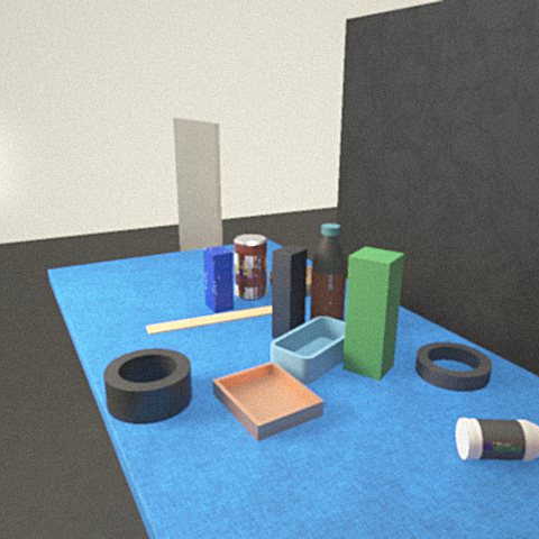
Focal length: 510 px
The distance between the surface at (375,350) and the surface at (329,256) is 0.182 m.
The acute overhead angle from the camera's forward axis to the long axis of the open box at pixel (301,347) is 40°.
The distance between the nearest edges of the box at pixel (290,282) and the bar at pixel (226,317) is 0.068 m.
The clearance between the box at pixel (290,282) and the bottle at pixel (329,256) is 0.013 m.
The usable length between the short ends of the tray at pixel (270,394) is 0.110 m.
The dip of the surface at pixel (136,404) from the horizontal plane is 90°.
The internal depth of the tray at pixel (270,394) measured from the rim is 0.016 m.
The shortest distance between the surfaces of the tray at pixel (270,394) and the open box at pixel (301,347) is 0.005 m.
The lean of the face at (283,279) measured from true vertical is 0°.
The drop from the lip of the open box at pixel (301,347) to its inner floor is 0.036 m.
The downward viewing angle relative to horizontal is 19°.
